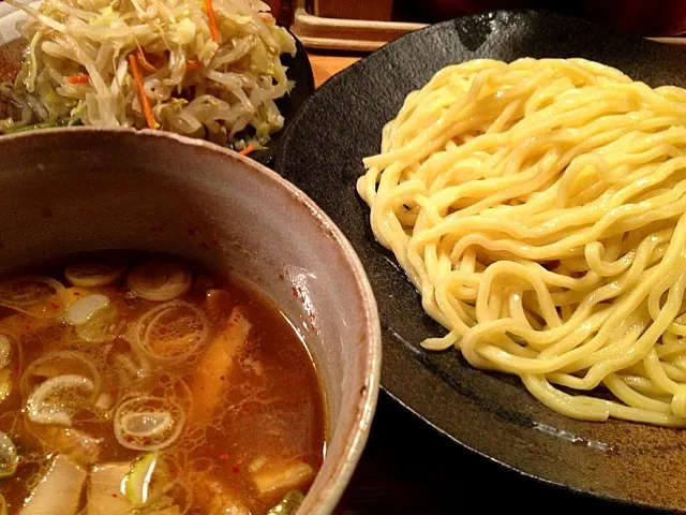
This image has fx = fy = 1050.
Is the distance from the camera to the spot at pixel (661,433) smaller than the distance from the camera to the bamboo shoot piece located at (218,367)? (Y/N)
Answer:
N
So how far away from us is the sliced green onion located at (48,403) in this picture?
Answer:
27.0 cm, roughly.
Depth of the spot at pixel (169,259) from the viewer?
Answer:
The camera is 30.6 cm from the spot at pixel (169,259).
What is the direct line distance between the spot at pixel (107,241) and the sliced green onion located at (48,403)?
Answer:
Close to 5.5 cm.
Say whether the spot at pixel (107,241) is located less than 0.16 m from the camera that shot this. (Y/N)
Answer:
N
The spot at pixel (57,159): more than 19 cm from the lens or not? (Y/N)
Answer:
Y
